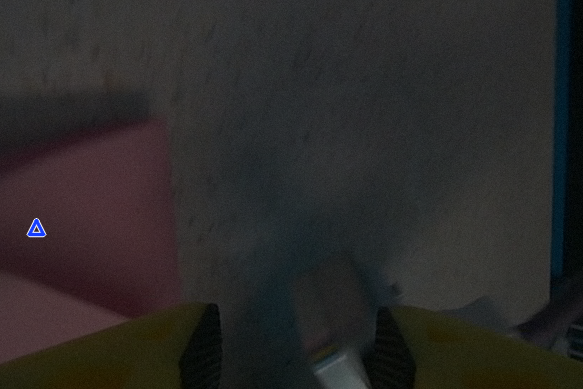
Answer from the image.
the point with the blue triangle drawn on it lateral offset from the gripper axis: left 2.8 inches
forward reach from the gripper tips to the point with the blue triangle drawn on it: 2.0 inches
